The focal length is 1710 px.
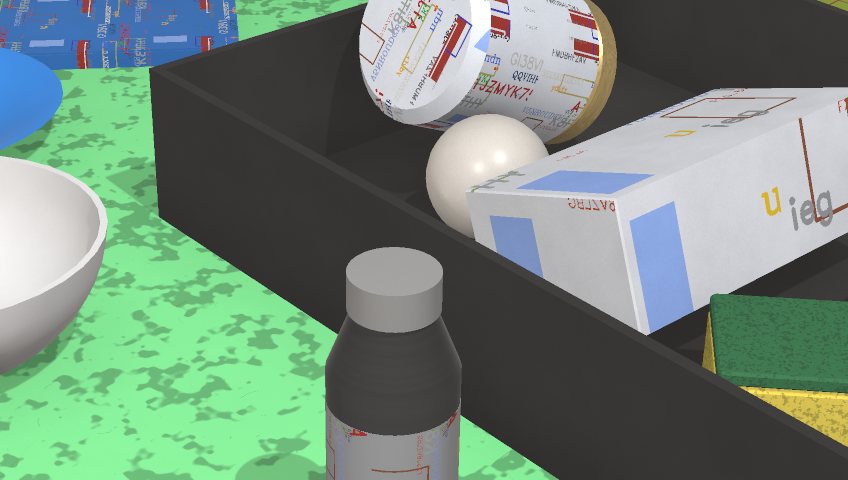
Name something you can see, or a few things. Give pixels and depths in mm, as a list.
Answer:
- box [677, 202]: 658 mm

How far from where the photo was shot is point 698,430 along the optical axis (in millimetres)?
560

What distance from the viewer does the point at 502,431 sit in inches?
25.28

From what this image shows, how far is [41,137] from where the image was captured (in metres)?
0.865

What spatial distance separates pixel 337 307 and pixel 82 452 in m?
0.124

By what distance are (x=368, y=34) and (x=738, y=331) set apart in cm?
24.4

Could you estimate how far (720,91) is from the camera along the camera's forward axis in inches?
31.02

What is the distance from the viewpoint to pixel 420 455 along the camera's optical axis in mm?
537

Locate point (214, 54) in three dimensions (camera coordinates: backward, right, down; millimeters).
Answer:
(-772, -95, -84)

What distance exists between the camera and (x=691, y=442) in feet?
1.850

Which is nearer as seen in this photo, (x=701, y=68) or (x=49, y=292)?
(x=49, y=292)

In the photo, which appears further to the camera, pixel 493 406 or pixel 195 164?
pixel 195 164

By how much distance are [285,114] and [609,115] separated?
0.590 ft

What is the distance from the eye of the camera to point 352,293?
1.712ft

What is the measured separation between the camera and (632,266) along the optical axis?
0.644 meters

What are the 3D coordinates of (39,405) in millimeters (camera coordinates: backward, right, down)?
(-660, -148, 64)

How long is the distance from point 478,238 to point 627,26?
276mm

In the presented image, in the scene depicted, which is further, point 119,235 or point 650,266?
point 119,235
